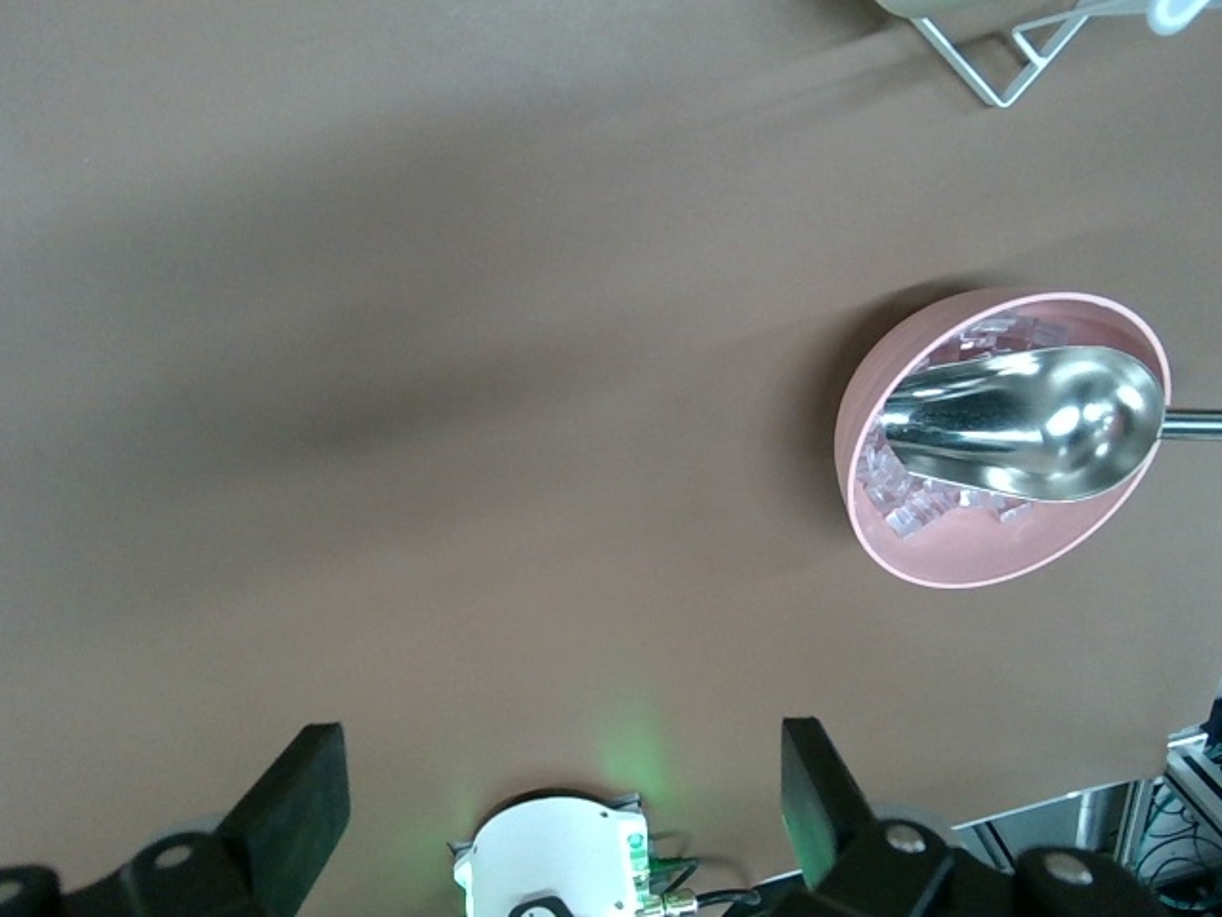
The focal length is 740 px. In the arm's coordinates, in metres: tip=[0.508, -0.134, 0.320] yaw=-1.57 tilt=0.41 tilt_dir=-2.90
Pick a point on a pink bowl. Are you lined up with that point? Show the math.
Pink bowl: at (978, 551)
Spot straight below the gripper: (535, 297)
Error right in the image ≈ 0.290 m
Error up in the image ≈ -0.168 m
Image right, in the arm's axes = (cos(yaw), sin(yaw)) = (cos(-1.57), sin(-1.57)) = (0.001, -1.000)
Image up, in the arm's axes = (-sin(yaw), cos(yaw)) = (1.000, 0.001)
Move = error right × image right + error up × image up = 0.290 × (0.001, -1.000) + (-0.168) × (1.000, 0.001) = (-0.168, -0.290) m
Goal = tip + move = (0.508, -0.134) + (-0.168, -0.290) = (0.340, -0.424) m
Distance to move = √((-0.168)² + (-0.290)²) = 0.335 m
Lined up (within 0.02 m)? 0.335 ≥ 0.02, so no
